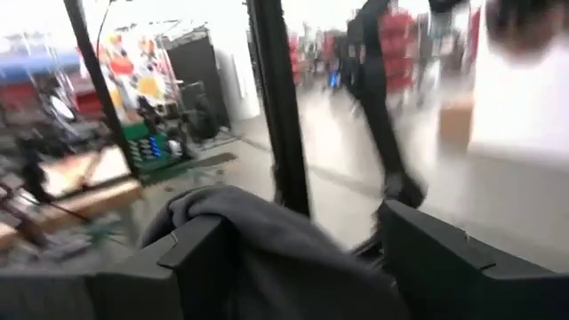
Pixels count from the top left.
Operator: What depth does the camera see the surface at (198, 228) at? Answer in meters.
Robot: About 0.077 m
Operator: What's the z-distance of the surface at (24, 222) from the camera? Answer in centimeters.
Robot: About 108.2 cm
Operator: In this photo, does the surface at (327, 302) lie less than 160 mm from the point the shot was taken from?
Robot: Yes
